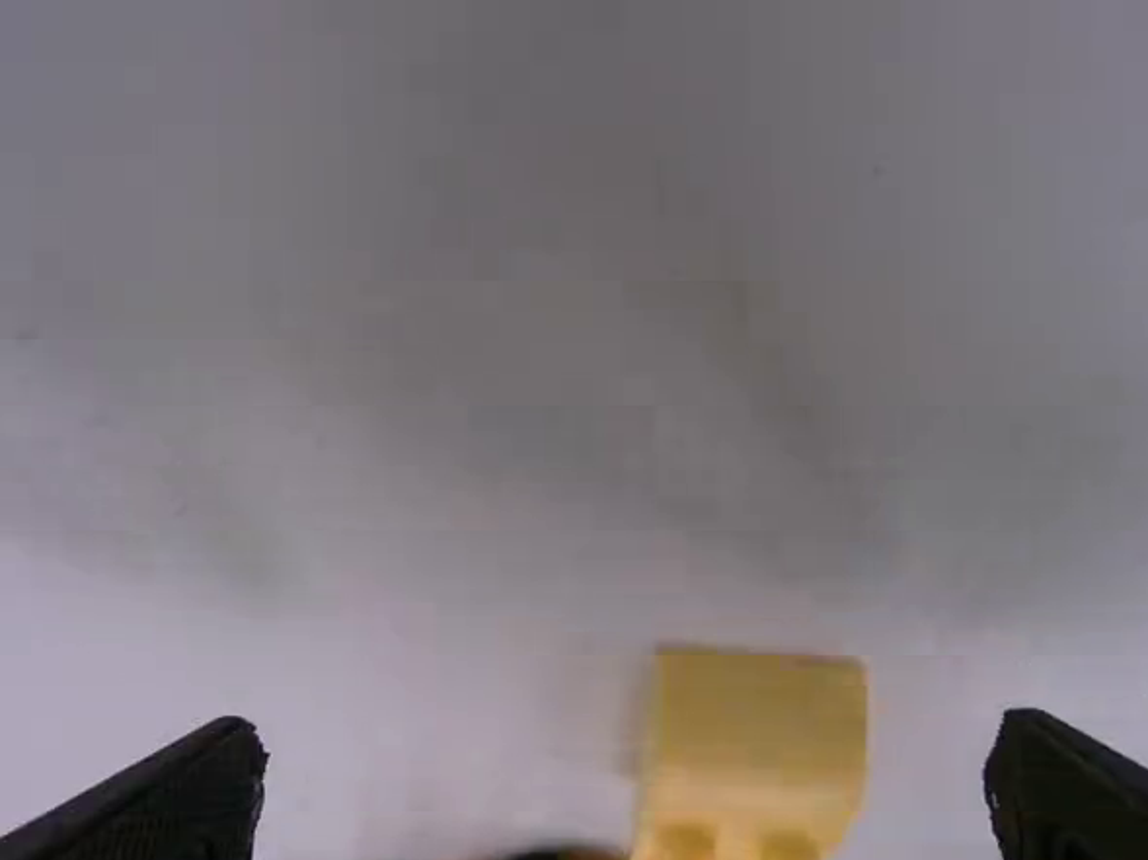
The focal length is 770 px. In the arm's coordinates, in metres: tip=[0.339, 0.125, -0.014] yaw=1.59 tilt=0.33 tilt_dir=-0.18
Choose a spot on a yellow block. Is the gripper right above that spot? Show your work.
Yellow block: at (755, 763)
Spot straight below the gripper: (642, 595)
Error right in the picture ~ 0.018 m
Error up in the picture ~ -0.018 m
Picture right, in the arm's axes = (cos(yaw), sin(yaw)) = (cos(1.59), sin(1.59)) = (-0.019, 1.000)
Picture up, in the arm's axes = (-sin(yaw), cos(yaw)) = (-1.000, -0.019)
Move = error right * picture right + error up * picture up = 0.018 * (-0.019, 1.000) + (-0.018) * (-1.000, -0.019) = (0.018, 0.018) m
Goal = tip + move = (0.339, 0.125) + (0.018, 0.018) = (0.357, 0.143) m
Distance to move = sqrt(0.018**2 + 0.018**2) = 0.025 m
Lined up (within 0.02 m)? 0.025 >= 0.02, so no
